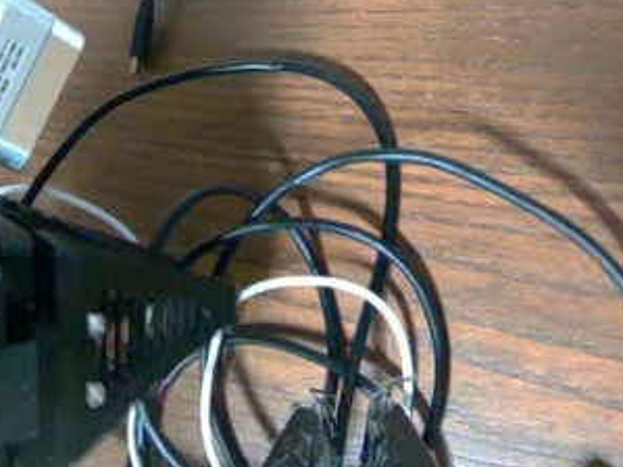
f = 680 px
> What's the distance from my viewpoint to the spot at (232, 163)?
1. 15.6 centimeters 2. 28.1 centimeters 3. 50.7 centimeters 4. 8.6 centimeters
2
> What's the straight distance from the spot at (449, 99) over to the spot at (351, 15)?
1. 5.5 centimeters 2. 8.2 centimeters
1
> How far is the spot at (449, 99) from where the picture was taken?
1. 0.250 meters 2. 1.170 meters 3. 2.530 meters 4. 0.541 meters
1
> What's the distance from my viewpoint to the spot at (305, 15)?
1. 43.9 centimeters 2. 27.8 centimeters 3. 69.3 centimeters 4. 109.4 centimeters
2
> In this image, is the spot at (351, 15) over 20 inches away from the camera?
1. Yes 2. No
2
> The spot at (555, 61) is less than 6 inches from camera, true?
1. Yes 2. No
2
